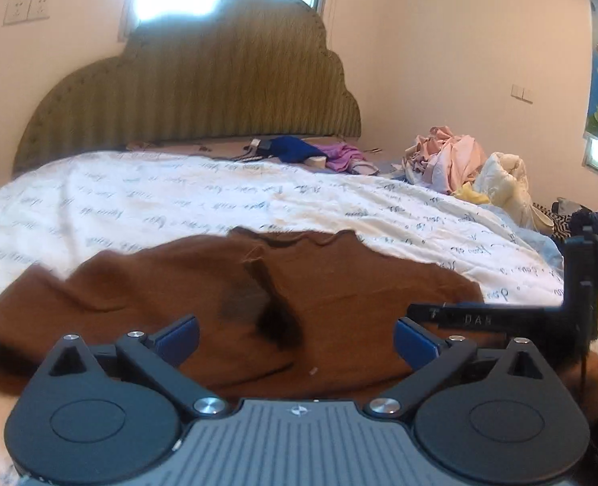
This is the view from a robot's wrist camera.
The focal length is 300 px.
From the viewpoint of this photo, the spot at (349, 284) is 0.296 m away.
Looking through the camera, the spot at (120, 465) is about 0.036 m away.
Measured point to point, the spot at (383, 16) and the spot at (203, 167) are 2.190 m apart.
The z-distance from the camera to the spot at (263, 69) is 1.205 m.
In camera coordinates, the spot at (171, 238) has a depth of 0.319 m.
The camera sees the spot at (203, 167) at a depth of 0.515 m.
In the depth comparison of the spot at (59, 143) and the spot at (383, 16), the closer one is the spot at (59, 143).
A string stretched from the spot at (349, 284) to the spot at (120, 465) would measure 0.273 m.
